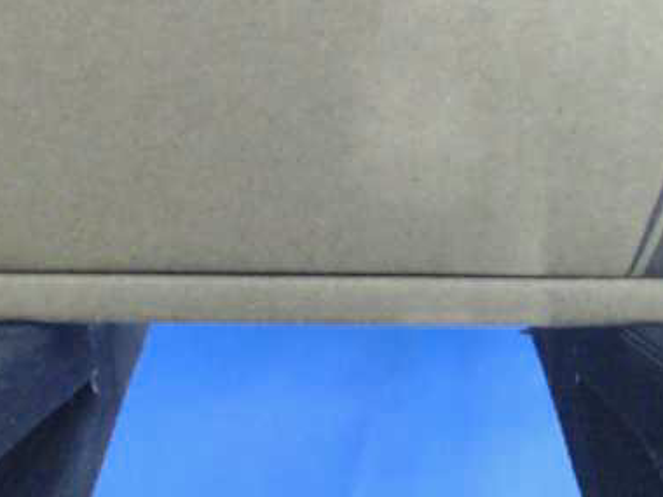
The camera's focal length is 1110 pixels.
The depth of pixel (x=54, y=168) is eleven centimetres.
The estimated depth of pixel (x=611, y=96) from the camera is eleven centimetres.
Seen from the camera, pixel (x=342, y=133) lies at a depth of eleven centimetres.
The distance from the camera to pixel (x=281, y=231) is eleven centimetres.
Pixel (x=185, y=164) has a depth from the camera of eleven centimetres.
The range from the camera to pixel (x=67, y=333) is twelve centimetres.
